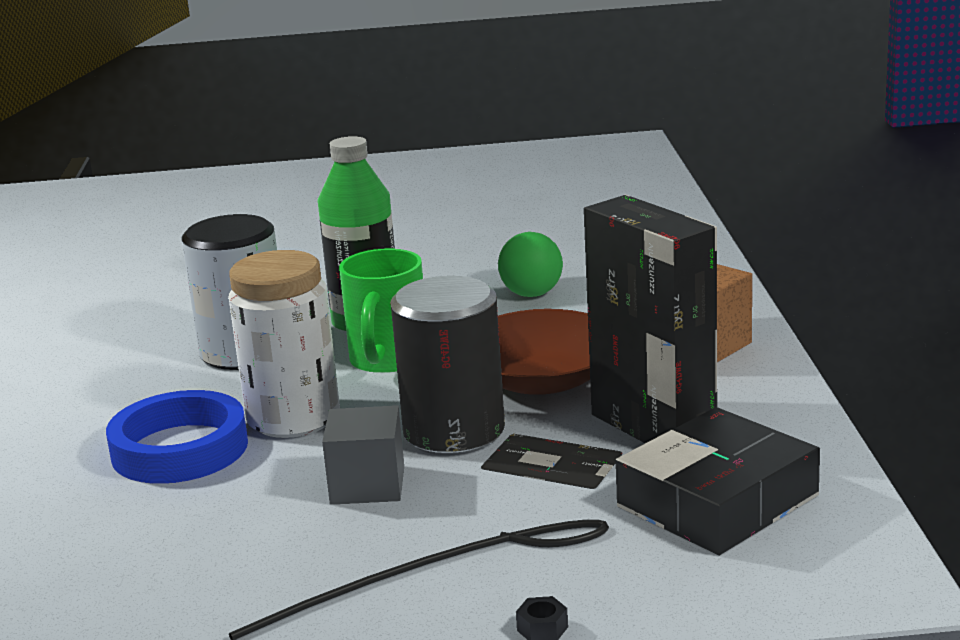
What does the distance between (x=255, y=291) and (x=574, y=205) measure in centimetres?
54.7

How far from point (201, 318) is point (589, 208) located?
1.154ft

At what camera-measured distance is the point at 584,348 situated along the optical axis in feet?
3.892

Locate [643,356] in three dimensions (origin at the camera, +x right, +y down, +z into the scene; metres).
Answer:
(0.112, 0.025, 1.030)

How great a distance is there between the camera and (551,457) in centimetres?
104.8

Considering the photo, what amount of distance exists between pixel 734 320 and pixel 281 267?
0.357 m

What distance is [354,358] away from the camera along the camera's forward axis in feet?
3.949

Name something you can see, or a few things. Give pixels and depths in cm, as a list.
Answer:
- nut (542, 618): 85.0 cm

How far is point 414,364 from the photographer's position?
103.7 cm

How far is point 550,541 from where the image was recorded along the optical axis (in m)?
0.941

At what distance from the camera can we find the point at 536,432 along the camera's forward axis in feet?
3.559

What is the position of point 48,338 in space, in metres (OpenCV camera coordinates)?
(-0.373, 0.016, 1.301)

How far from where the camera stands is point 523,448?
3.485 ft

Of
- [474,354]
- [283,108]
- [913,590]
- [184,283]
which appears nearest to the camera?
[913,590]

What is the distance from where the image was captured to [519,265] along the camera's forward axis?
128.4 centimetres

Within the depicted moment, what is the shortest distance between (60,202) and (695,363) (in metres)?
0.889

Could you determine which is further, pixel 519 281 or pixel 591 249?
pixel 519 281

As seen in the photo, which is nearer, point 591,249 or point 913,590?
point 913,590
